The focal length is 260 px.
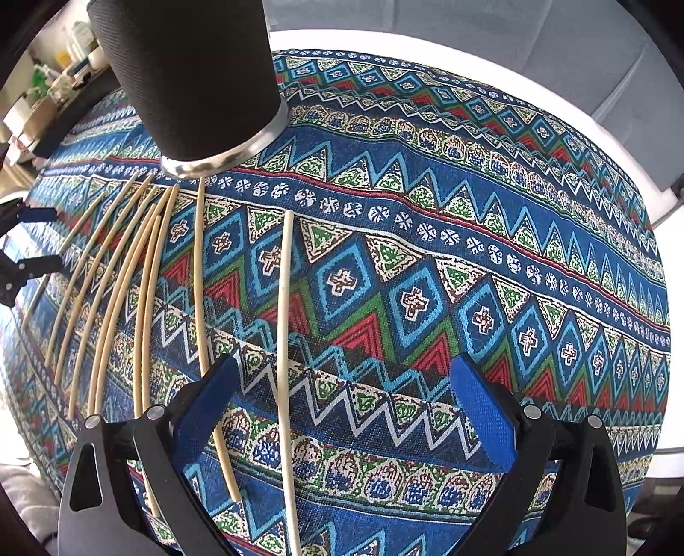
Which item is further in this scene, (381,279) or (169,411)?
(381,279)

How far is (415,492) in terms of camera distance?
0.09 meters

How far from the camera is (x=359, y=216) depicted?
141mm

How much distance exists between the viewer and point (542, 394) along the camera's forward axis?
4.11 inches

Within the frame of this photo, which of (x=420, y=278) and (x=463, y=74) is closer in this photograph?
(x=420, y=278)

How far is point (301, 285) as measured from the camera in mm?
128

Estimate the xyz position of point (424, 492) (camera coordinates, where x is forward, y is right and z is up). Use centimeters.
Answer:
(9.2, 4.0, -9.9)

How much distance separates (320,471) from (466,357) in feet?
0.27

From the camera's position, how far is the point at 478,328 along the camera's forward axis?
11.9 cm

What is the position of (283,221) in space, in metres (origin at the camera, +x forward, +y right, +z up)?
(0.138, -0.031, 0.034)

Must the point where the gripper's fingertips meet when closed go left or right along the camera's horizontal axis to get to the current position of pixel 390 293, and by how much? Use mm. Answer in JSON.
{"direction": "right", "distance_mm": 23}

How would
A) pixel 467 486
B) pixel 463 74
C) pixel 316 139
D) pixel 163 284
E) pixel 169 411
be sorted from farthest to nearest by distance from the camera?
pixel 463 74 > pixel 316 139 > pixel 163 284 > pixel 467 486 > pixel 169 411

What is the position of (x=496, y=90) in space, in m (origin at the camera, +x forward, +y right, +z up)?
(0.194, 0.173, 0.218)

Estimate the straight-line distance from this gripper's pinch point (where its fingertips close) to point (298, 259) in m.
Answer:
0.05

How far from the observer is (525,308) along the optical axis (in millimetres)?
121

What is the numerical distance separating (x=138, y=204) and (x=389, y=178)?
0.612 feet

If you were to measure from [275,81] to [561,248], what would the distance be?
235 millimetres

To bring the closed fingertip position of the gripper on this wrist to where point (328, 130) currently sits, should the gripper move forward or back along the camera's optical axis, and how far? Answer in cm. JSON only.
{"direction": "forward", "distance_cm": 3.7}

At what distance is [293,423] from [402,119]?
0.696 feet

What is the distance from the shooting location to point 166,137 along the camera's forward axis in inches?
5.04

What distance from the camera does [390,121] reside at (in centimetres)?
16.9

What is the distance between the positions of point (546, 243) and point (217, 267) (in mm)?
205

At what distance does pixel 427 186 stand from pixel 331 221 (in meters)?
0.06

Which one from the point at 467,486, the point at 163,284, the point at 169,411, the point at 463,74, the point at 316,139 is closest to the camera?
the point at 169,411

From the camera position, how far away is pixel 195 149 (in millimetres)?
140

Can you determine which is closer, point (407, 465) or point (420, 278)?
point (407, 465)

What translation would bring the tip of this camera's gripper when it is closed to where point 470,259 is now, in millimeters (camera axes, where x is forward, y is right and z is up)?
(2, 69, 51)
